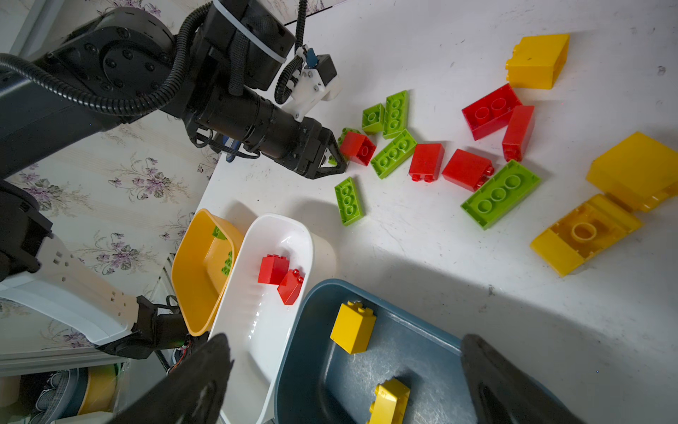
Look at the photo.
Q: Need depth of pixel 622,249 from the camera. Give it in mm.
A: Somewhere near 181 mm.
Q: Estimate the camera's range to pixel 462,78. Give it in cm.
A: Maybe 30.5 cm.
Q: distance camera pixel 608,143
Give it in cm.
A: The depth is 20.3 cm.
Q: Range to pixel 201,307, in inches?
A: Roughly 18.1 in from the viewpoint.
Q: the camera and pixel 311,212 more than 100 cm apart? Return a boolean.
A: false
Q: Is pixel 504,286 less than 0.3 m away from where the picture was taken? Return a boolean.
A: true
